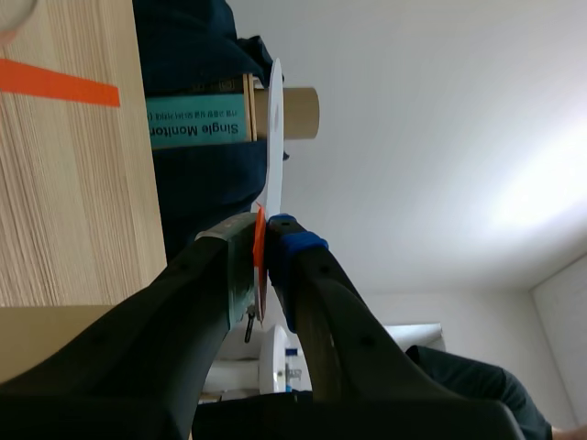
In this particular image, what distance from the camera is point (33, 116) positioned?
23.9 centimetres

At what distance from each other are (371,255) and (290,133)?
152.1 centimetres

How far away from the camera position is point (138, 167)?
38.8cm

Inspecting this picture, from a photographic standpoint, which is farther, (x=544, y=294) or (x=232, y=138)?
(x=544, y=294)

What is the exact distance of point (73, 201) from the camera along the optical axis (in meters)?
0.277

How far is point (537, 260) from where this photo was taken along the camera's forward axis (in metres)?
2.052

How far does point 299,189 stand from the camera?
1.440 m

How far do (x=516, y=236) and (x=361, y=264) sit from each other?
2.647 feet

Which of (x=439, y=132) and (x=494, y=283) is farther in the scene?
(x=494, y=283)

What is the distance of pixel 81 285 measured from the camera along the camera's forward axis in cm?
28.2

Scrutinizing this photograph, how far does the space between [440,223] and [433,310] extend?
1059 mm

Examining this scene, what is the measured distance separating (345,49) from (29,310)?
0.923 m

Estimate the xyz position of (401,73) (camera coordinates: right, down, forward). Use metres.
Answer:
(0.280, -0.397, 0.982)

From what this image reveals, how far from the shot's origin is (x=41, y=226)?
0.796ft

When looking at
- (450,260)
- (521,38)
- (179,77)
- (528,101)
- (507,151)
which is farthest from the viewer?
(450,260)

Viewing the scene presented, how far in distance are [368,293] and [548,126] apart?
161.7 cm

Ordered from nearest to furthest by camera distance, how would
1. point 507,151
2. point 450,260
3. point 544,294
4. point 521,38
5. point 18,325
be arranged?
point 18,325 → point 521,38 → point 507,151 → point 450,260 → point 544,294

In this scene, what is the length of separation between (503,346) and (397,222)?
1406mm

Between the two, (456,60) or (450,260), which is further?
(450,260)

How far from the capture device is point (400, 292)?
2.498m

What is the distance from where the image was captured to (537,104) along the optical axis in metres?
1.076

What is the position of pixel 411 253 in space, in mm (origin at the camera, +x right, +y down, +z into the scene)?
(611, 194, 1957)

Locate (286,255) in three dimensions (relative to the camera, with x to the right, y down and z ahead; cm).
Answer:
(-0.4, 1.1, 10.2)
